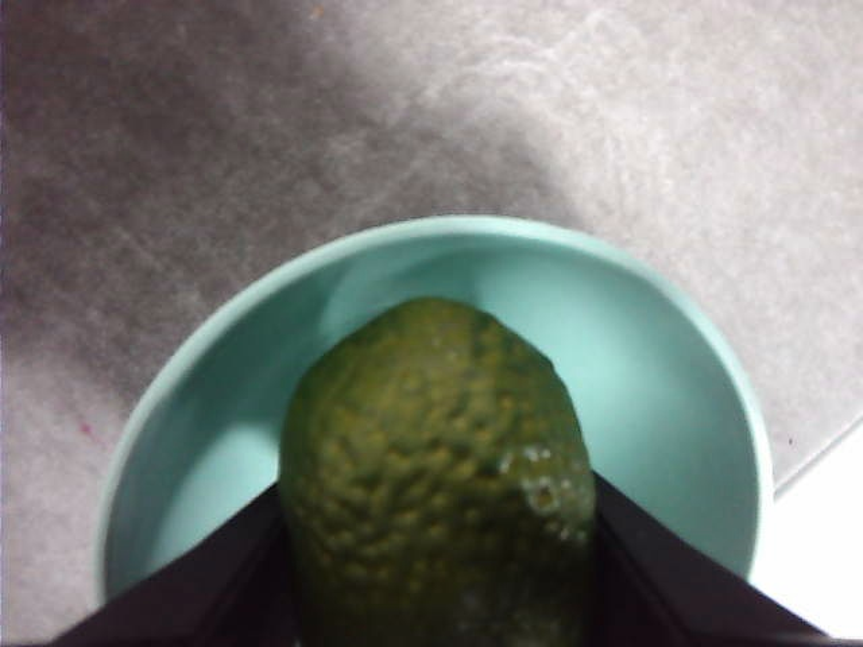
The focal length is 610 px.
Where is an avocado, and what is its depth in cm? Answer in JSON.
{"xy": [436, 479], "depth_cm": 7.4}
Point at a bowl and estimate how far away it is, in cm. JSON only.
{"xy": [657, 384], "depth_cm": 12.8}
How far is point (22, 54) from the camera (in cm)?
12.8
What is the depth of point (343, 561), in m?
0.076
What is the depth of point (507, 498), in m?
0.075
